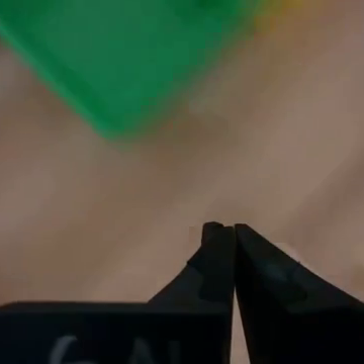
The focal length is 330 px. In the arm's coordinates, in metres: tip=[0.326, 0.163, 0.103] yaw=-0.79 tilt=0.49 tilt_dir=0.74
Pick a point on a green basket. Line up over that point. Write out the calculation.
Green basket: at (114, 56)
Where the gripper would land: (219, 236)
Offset right in the image: about -0.072 m
Offset up in the image: about 0.121 m
Image right, in the arm's axes = (cos(yaw), sin(yaw)) = (cos(-0.79), sin(-0.79)) = (0.704, -0.710)
Image up, in the arm's axes = (-sin(yaw), cos(yaw)) = (0.710, 0.704)
Move = offset right * image right + offset up * image up = -0.072 * (0.704, -0.710) + 0.121 * (0.710, 0.704) = (0.035, 0.136) m
Goal = tip + move = (0.326, 0.163) + (0.035, 0.136) = (0.361, 0.299) m
Distance to move = sqrt(0.035^2 + 0.136^2) = 0.140 m
Lined up before moving (within 0.02 m)? 0.140 >= 0.02, so no
